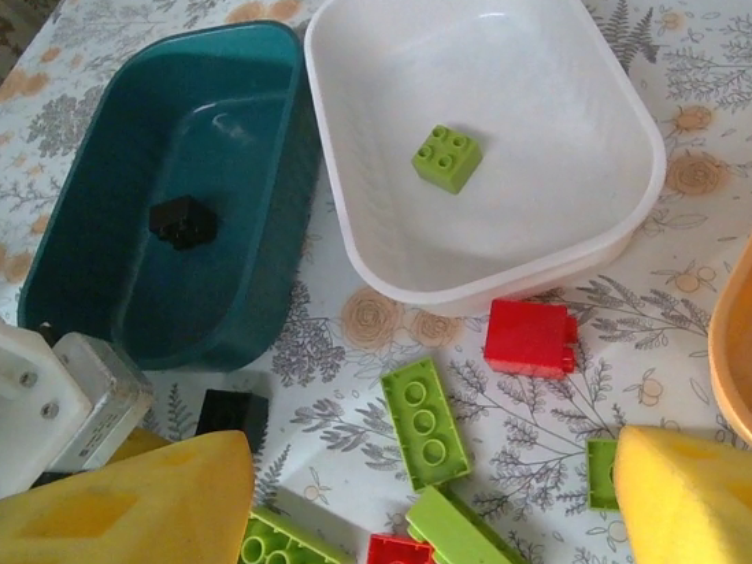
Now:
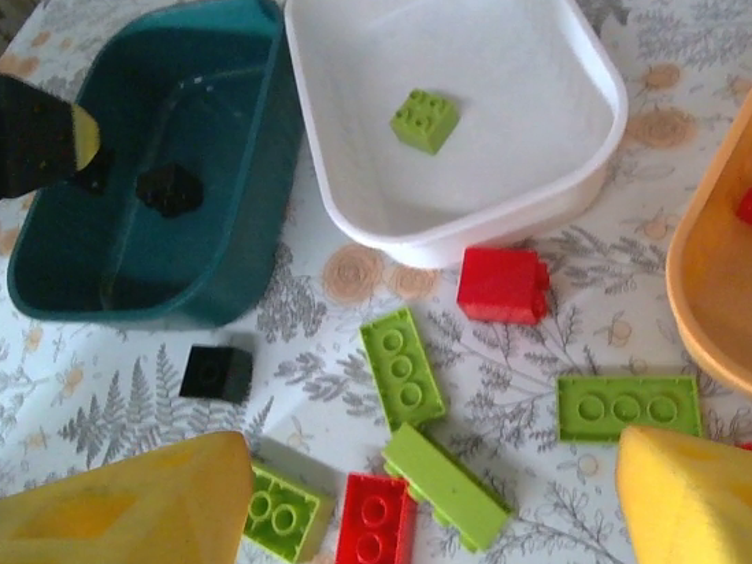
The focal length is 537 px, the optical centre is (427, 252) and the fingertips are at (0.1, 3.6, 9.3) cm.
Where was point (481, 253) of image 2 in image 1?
[507, 305]
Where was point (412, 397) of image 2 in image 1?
[436, 454]
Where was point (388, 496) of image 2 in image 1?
[411, 561]
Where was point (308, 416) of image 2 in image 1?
[326, 467]
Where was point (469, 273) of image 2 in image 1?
[494, 325]
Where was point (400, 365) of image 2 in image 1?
[423, 418]
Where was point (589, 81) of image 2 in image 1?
[622, 128]
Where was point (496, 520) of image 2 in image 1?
out of view
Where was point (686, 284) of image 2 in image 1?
[727, 347]
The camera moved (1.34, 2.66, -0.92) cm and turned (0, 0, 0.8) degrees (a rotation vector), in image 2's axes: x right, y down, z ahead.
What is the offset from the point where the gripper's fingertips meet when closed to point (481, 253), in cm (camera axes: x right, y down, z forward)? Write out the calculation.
In image 1: (507, 305)
Lens distortion: small
Corrected for the turn = (507, 305) rotated by (0, 0, -0.8) degrees = (508, 304)
Disparity in y = 304 - 253 = 51 px
Pixels from centre = 304 - 252 = 52 px
Depth = (focal length * move down - pixels from centre * move ahead) / disparity = (537 * 2.66 - 52 * (-0.92)) / 51 = (1428.42 - (-47.84)) / 51 = 1476.26 / 51 = 28.9 cm
Right of the camera = (x - centre x) * depth / focal length = (481 - 427) * 28.9 / 537 = 2.9 cm
Down from the camera = (y - centre y) * depth / focal length = (253 - 252) * 28.9 / 537 = 0.1 cm
From the fingertips = (right, down, depth) - fingertips = (2.9, 0.1, 28.9) - (0.1, 3.6, 9.3) = (2.8, -3.5, 19.6) cm
Would closing now pinch that exact spot? no
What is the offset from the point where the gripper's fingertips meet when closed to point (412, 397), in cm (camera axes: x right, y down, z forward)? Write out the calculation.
In image 1: (436, 454)
Lens distortion: small
Corrected for the turn = (436, 454) rotated by (0, 0, -0.8) degrees = (439, 454)
Disparity in y = 454 - 397 = 57 px
Pixels from centre = 454 - 252 = 202 px
Depth = (focal length * move down - pixels from centre * move ahead) / disparity = (537 * 2.66 - 202 * (-0.92)) / 57 = (1428.42 - (-185.84)) / 57 = 1614.26 / 57 = 28.3 cm
Right of the camera = (x - centre x) * depth / focal length = (412 - 427) * 28.3 / 537 = -0.8 cm
Down from the camera = (y - centre y) * depth / focal length = (397 - 252) * 28.3 / 537 = 7.6 cm
From the fingertips = (right, down, depth) - fingertips = (-0.8, 7.6, 28.3) - (0.1, 3.6, 9.3) = (-0.9, 4.0, 19.0) cm
Would closing now pinch that exact spot? no
